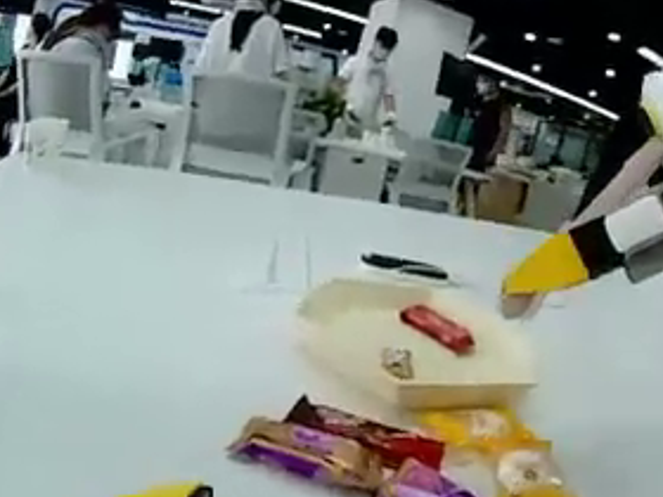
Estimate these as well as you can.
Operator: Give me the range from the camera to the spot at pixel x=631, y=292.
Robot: Roughly 83.9 cm from the viewpoint.
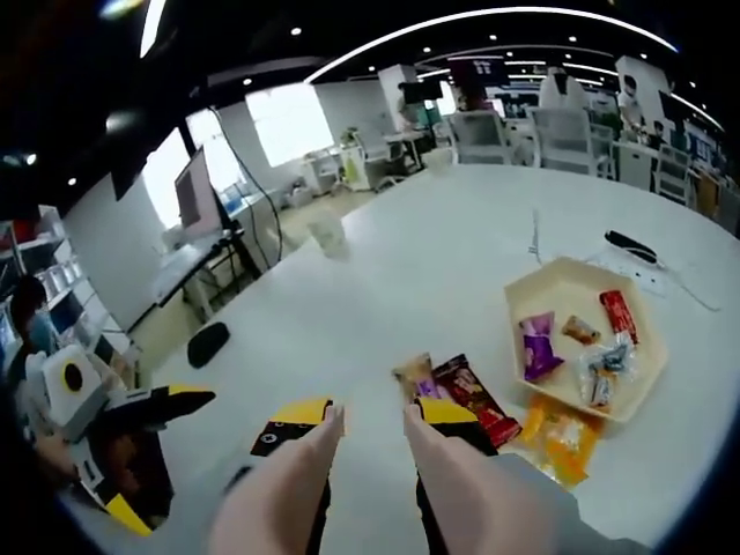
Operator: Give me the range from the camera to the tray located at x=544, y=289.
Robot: Roughly 24.6 cm from the viewpoint.
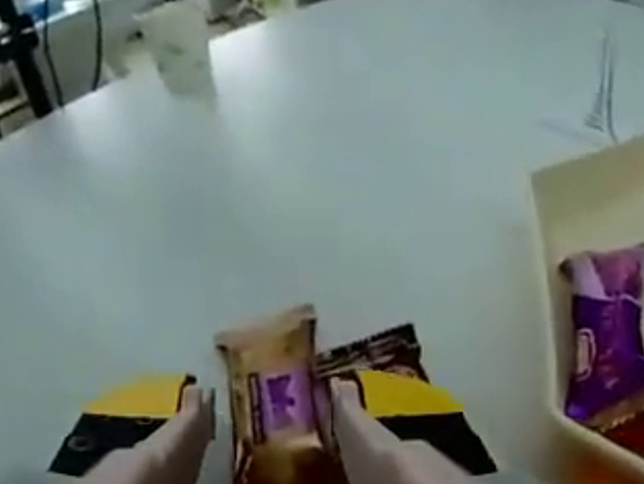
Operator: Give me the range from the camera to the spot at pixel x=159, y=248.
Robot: Roughly 22.0 cm from the viewpoint.
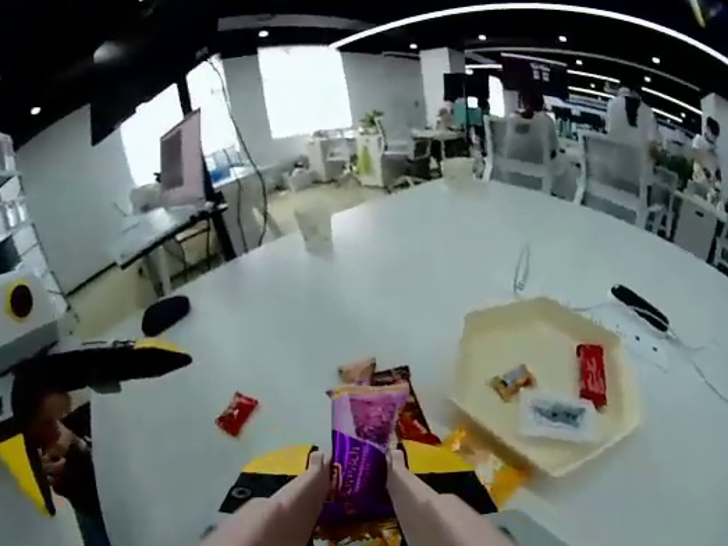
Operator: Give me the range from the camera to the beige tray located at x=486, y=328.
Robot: Roughly 30.1 cm from the viewpoint.
